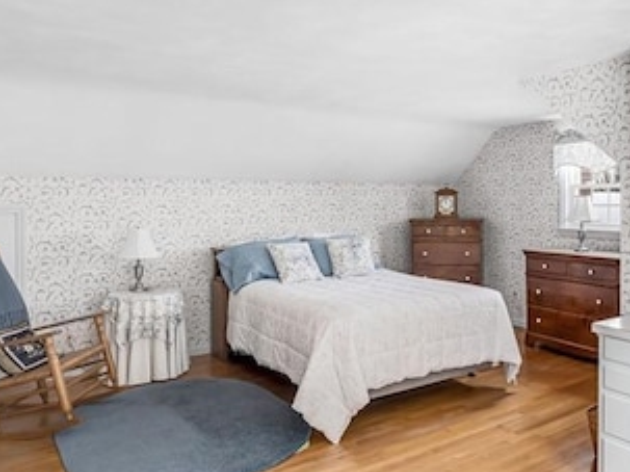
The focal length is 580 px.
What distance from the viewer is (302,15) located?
8.82 feet

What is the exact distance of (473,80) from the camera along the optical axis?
380cm

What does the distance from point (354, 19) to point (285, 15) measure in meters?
0.31

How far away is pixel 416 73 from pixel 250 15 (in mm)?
1328

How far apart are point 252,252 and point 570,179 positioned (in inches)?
124

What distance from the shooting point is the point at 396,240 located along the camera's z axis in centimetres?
674

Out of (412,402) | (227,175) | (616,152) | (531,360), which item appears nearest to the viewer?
(616,152)

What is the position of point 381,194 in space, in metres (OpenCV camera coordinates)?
(0.79, -0.48, 6.61)

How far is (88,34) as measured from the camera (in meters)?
3.16

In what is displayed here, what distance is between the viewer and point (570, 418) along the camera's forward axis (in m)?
3.49

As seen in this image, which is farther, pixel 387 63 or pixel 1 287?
pixel 1 287

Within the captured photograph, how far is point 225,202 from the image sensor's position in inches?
228

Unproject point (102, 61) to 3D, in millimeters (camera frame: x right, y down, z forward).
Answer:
(-1177, -1021, 3676)

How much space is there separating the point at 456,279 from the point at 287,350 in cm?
267

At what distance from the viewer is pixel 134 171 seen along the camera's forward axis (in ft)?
17.5

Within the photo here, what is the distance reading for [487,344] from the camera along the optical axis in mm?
4037

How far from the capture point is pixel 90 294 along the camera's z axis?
5.29 m

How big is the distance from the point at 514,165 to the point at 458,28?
11.9 ft

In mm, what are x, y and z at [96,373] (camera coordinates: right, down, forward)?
(-1375, 897, 4274)

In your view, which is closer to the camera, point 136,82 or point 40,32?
point 40,32

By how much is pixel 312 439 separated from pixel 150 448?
0.89 m

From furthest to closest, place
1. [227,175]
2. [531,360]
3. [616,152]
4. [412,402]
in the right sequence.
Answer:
1. [227,175]
2. [531,360]
3. [412,402]
4. [616,152]

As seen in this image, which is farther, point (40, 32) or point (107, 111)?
point (107, 111)
